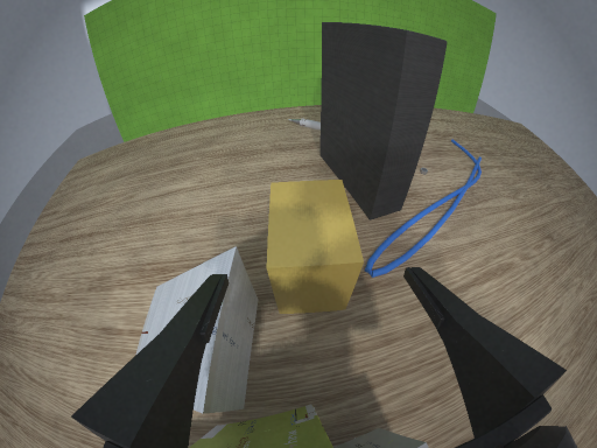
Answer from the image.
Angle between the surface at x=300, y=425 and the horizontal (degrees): 80°
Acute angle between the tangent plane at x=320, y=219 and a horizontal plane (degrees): 0°
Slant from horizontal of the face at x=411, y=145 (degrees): 90°
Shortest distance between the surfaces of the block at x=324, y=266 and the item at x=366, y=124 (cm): 4 cm
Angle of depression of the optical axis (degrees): 48°
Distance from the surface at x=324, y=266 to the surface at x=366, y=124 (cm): 13 cm
